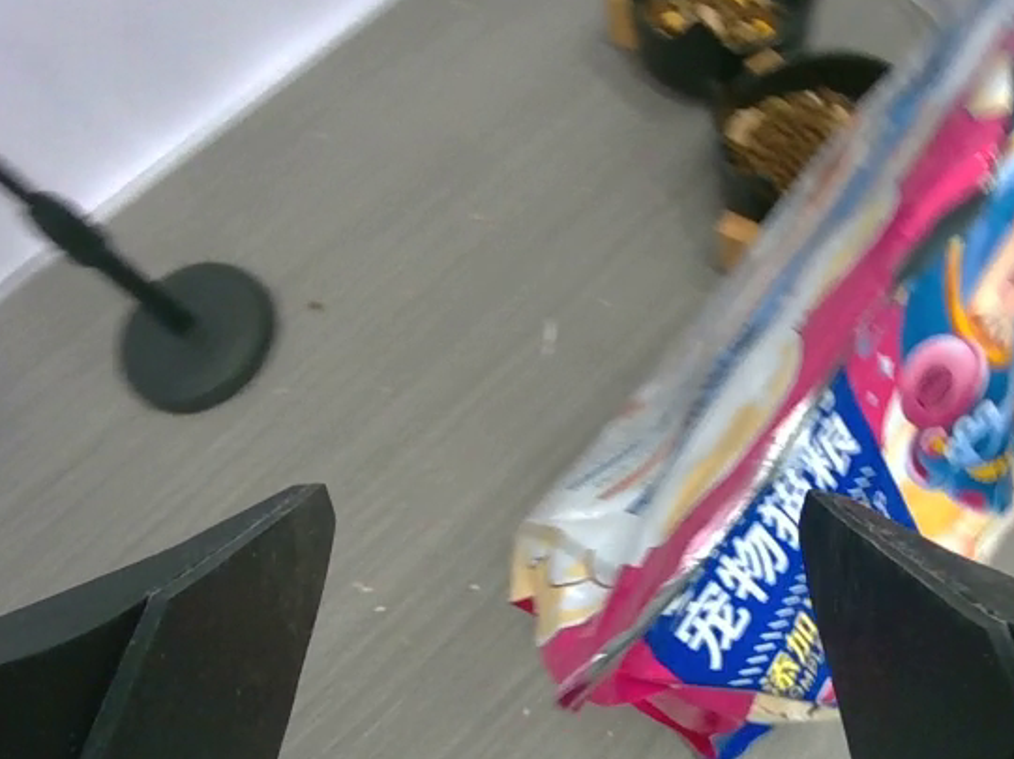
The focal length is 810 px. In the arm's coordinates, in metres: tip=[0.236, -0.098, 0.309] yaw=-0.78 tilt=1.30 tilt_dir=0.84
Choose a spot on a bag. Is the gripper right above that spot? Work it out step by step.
Bag: pixel (878, 372)
Spot straight below the gripper: (665, 672)
Error right in the image ≈ 0.081 m
Error up in the image ≈ 0.066 m
Image right, in the arm's axes = (cos(yaw), sin(yaw)) = (cos(-0.78), sin(-0.78)) = (0.711, -0.703)
Image up, in the arm's axes = (-sin(yaw), cos(yaw)) = (0.703, 0.711)
Move = error right × image right + error up × image up = 0.081 × (0.711, -0.703) + 0.066 × (0.703, 0.711) = (0.104, -0.010) m
Target = tip + move = (0.236, -0.098) + (0.104, -0.010) = (0.340, -0.108) m
Distance to move = √(0.104² + (-0.010)²) = 0.104 m
Lined up (within 0.02 m)? 0.104 ≥ 0.02, so no
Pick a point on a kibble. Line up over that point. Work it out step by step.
Kibble: pixel (778, 132)
Spot straight below the gripper: (665, 672)
Error right in the image ≈ 0.087 m
Error up in the image ≈ 0.318 m
Image right, in the arm's axes = (cos(yaw), sin(yaw)) = (cos(-0.78), sin(-0.78)) = (0.711, -0.703)
Image up, in the arm's axes = (-sin(yaw), cos(yaw)) = (0.703, 0.711)
Move = error right × image right + error up × image up = 0.087 × (0.711, -0.703) + 0.318 × (0.703, 0.711) = (0.285, 0.165) m
Target = tip + move = (0.236, -0.098) + (0.285, 0.165) = (0.521, 0.067) m
Distance to move = √(0.285² + 0.165²) = 0.329 m
Already lined up (within 0.02 m)? 0.329 ≥ 0.02, so no
